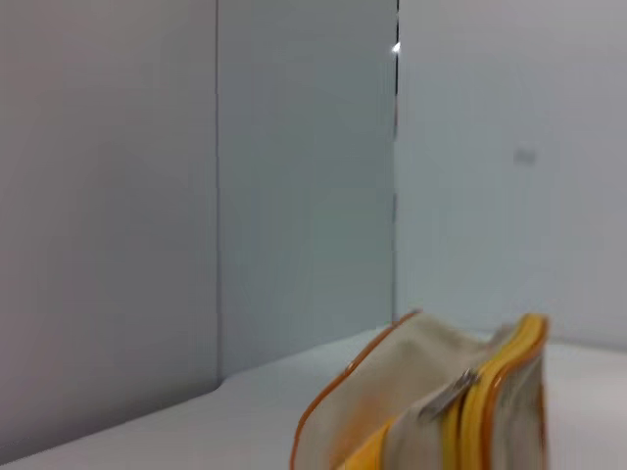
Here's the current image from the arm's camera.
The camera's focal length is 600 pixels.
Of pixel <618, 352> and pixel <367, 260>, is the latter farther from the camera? yes
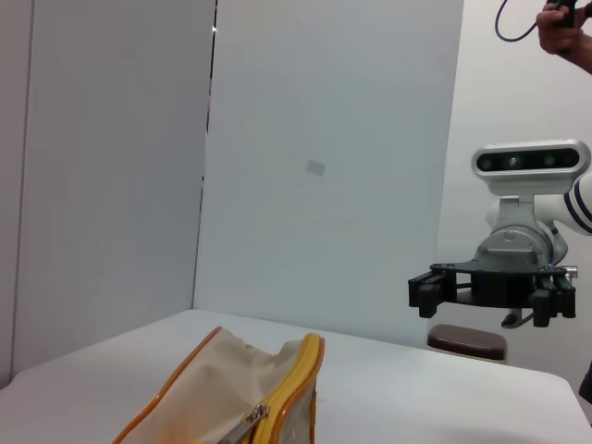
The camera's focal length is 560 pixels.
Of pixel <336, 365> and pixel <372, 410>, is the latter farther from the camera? no
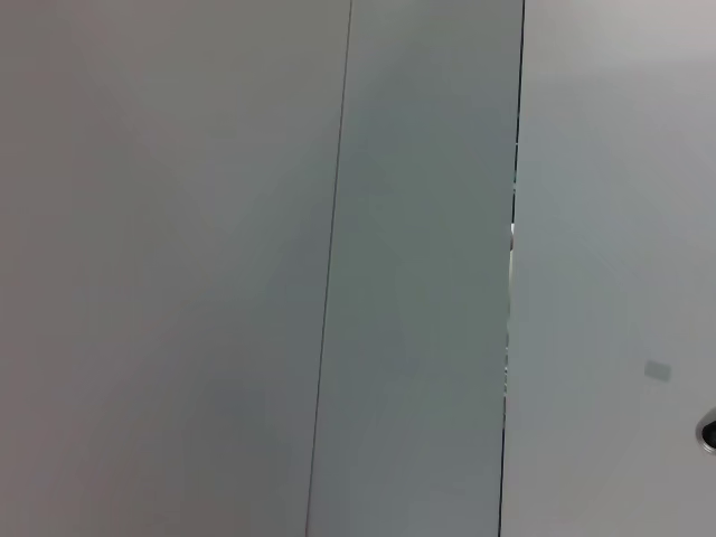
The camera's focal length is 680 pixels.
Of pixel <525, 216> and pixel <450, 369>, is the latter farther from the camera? no
